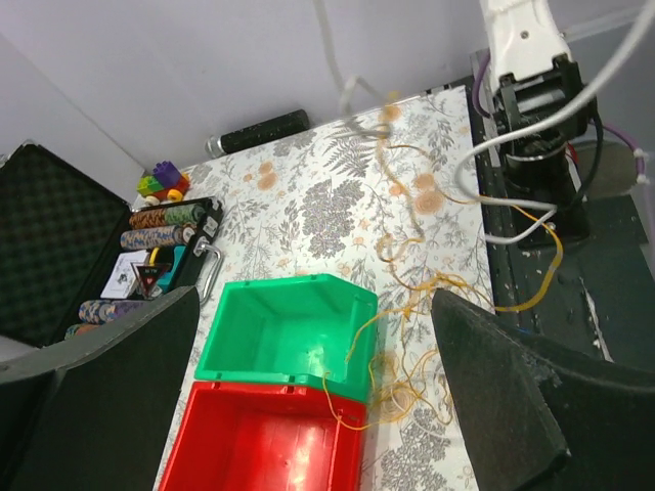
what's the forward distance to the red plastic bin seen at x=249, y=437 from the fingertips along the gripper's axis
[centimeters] About 4.3 cm.
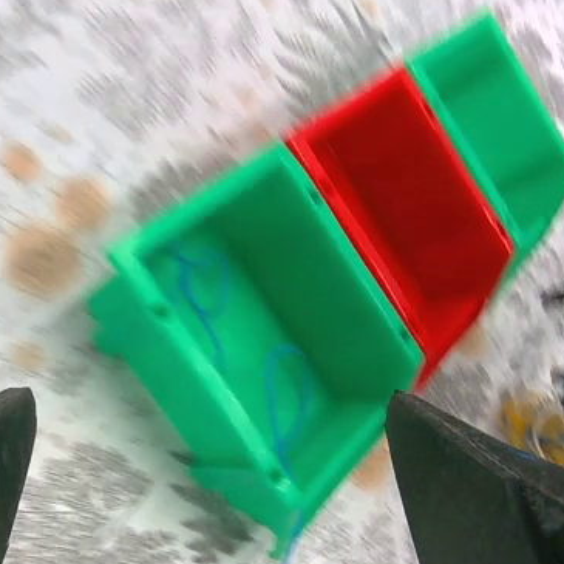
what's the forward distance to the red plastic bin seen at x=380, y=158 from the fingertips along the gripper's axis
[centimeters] About 27.2 cm.
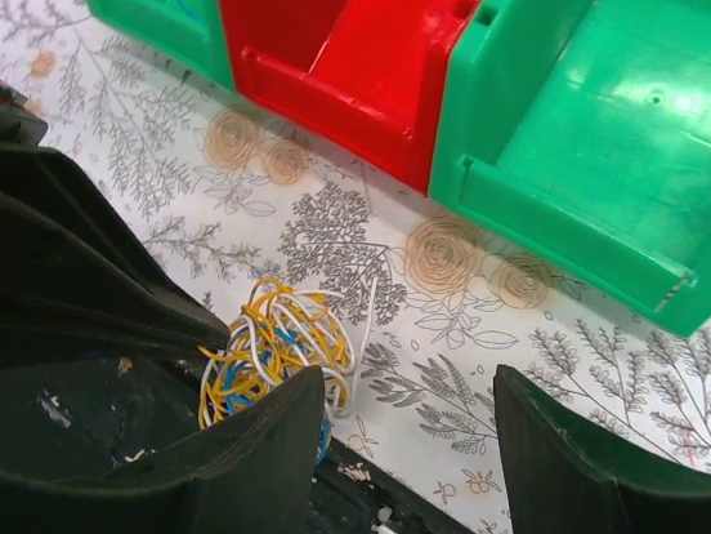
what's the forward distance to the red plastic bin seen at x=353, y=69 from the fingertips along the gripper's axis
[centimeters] About 19.3 cm.
